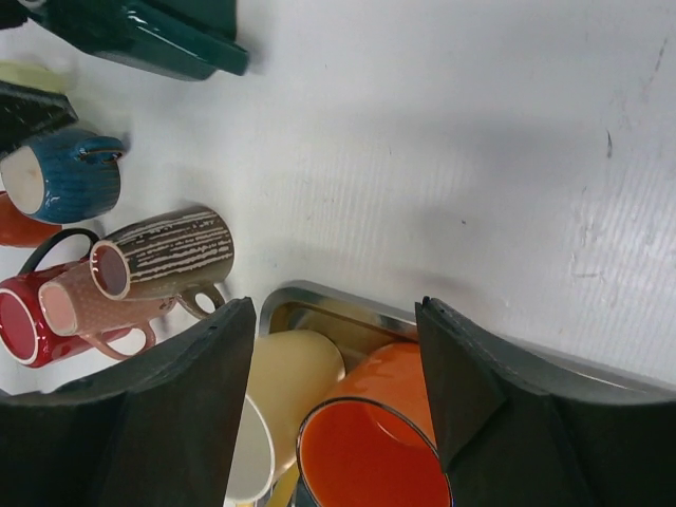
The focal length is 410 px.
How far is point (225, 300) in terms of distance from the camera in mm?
349

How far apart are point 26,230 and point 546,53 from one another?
0.475 meters

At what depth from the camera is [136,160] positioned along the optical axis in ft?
1.190

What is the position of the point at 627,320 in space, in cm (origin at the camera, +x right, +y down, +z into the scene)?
(15.4, 3.3, 21.8)

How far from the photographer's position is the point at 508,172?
22.9 centimetres

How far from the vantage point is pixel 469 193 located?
0.792 feet

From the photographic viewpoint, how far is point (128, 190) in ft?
1.234

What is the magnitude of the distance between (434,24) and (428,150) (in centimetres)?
6.9

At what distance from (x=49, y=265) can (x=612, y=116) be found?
53.8 cm

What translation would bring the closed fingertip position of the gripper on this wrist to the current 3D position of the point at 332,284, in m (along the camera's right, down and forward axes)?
(-0.004, 0.001, 0.148)

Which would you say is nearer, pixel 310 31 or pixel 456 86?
pixel 456 86

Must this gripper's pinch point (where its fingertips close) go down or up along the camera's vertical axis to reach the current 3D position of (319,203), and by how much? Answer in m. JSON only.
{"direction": "up", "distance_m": 0.057}

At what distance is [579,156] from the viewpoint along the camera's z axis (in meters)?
0.213

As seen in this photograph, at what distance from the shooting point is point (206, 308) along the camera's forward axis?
0.358 metres

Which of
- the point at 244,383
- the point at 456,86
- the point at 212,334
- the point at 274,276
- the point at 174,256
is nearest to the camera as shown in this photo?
the point at 212,334

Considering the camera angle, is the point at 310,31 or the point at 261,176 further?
the point at 261,176

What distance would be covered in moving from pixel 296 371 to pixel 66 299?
18.8 cm

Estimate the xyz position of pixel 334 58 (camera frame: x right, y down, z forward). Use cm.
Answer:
(-0.3, -12.8, 26.2)

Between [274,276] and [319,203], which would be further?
[274,276]

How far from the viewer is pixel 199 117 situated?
32.1 cm

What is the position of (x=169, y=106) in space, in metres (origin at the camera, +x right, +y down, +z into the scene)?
(-0.138, -0.124, 0.332)

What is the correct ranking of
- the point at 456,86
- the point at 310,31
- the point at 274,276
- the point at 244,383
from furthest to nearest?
the point at 274,276 > the point at 310,31 > the point at 456,86 > the point at 244,383

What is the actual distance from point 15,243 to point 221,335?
16.89 inches

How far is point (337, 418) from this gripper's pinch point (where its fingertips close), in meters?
0.122

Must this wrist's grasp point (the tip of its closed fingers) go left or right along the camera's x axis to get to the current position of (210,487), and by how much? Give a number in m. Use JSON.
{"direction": "left", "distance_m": 0.030}

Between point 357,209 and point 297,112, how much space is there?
7.9 cm

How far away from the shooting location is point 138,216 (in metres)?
0.376
